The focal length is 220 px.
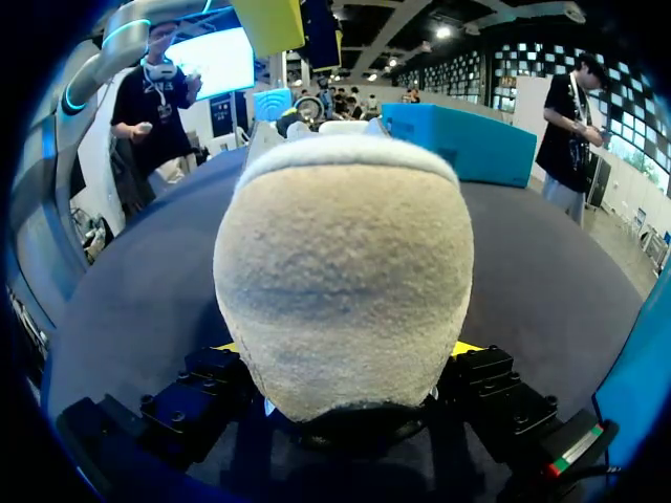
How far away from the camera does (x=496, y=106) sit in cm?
396.6

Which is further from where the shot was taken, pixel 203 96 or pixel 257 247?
pixel 203 96

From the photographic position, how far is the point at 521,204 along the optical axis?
31.3 centimetres

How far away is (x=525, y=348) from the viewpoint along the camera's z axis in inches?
4.44

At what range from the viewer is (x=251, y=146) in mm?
87

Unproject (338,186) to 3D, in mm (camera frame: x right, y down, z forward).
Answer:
(-3, -15, 45)

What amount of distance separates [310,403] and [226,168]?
24.45 inches

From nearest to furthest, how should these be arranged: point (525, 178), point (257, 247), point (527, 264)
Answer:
point (257, 247)
point (527, 264)
point (525, 178)

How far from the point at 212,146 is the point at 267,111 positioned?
1991 millimetres

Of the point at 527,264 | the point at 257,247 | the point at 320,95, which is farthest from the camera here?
the point at 320,95

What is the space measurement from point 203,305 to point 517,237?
352mm

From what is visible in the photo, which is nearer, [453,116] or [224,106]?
[453,116]

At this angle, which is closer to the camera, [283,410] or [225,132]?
[283,410]

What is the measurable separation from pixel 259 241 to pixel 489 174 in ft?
1.577

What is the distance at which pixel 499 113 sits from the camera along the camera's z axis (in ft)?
13.230

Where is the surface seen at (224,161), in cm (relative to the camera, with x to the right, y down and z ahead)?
(-40.1, -30.7, 57.8)

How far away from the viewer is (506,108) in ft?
12.478

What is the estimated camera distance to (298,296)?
4.9cm

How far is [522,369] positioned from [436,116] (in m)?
0.374

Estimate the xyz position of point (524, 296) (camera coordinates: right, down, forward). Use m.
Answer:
(0.158, 0.035, 0.152)

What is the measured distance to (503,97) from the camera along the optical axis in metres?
3.681

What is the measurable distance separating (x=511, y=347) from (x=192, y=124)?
4766mm

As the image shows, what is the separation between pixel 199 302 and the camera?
151 mm
